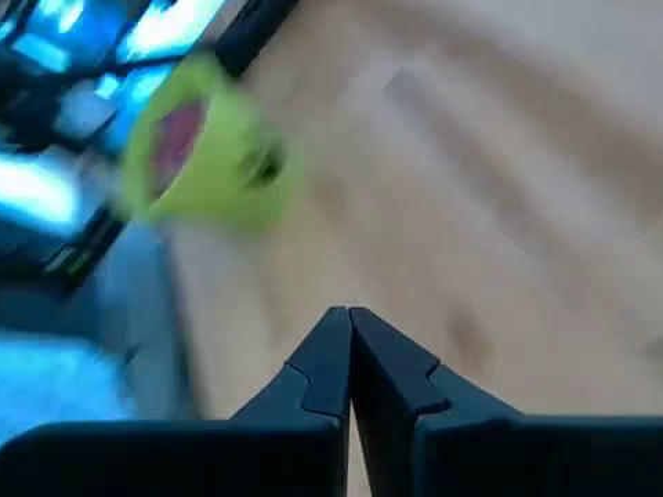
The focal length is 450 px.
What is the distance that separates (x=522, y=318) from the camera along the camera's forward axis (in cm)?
26.3

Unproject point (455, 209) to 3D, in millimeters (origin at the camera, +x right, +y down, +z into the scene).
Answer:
(84, -27, 311)

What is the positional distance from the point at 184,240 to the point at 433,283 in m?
0.329

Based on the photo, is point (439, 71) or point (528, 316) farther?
point (439, 71)

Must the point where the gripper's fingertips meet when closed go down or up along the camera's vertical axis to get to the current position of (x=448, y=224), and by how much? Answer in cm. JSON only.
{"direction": "up", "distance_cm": 3.5}

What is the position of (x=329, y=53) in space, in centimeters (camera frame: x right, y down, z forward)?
(-0.3, -19.8, 45.4)

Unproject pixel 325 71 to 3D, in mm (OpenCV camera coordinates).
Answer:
(-7, -178, 450)

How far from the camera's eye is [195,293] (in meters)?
0.478

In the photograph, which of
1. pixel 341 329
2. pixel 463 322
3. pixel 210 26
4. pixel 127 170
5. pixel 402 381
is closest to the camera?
pixel 402 381

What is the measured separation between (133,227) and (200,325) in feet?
0.809

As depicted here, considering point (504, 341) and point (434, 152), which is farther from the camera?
point (434, 152)

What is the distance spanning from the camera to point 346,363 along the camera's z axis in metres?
0.075

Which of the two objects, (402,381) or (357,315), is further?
(357,315)

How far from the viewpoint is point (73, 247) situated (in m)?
0.665

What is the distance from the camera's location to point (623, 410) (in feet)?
0.725

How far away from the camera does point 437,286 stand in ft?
0.993

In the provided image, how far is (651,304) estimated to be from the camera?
0.227 metres

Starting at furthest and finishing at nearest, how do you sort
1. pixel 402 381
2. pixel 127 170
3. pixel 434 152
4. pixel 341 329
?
pixel 127 170
pixel 434 152
pixel 341 329
pixel 402 381

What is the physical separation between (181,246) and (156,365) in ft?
0.455

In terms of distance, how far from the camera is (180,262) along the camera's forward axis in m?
0.517

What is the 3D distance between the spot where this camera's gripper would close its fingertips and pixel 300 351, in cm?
3.2

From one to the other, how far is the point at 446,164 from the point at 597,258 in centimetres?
11.9

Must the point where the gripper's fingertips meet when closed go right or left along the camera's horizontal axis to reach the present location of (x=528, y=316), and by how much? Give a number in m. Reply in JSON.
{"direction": "right", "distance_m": 0.107}

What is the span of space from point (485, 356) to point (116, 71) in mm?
497

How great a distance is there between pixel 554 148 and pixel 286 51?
1.098ft

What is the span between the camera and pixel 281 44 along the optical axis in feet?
1.695

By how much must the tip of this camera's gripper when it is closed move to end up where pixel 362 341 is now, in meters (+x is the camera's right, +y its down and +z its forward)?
(0.000, -0.001, -0.024)
